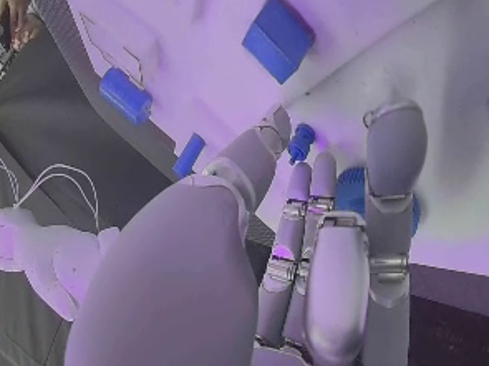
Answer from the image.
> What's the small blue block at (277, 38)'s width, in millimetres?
21 millimetres
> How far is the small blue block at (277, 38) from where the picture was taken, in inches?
2.8 inches
